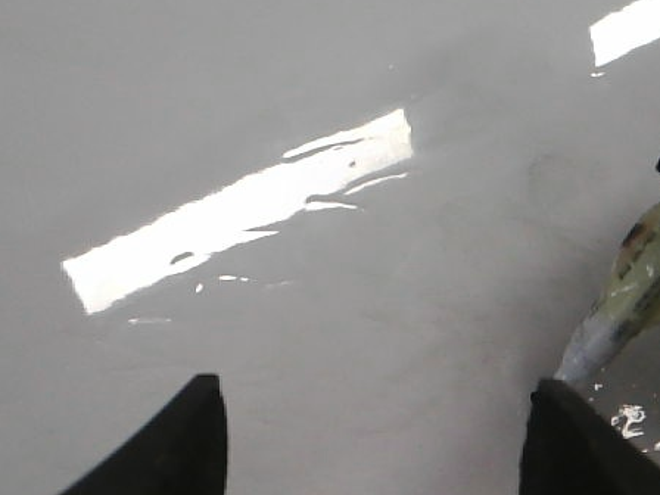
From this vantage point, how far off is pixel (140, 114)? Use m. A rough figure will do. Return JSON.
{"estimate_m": 0.27}

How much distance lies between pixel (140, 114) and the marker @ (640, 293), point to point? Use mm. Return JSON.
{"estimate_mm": 184}

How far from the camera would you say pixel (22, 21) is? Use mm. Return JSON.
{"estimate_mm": 284}

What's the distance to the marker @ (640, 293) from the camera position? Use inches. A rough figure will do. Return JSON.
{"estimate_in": 8}

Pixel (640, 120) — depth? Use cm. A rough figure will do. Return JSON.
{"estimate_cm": 32}

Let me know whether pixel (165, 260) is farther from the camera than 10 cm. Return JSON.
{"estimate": true}

